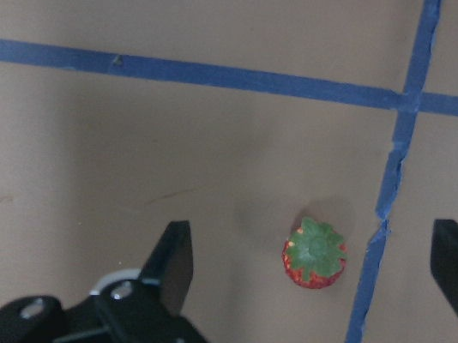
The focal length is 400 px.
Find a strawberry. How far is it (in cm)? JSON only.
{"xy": [313, 253], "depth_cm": 18.3}
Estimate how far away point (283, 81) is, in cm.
18.6
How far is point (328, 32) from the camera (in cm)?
18.2
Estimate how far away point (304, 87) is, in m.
0.187
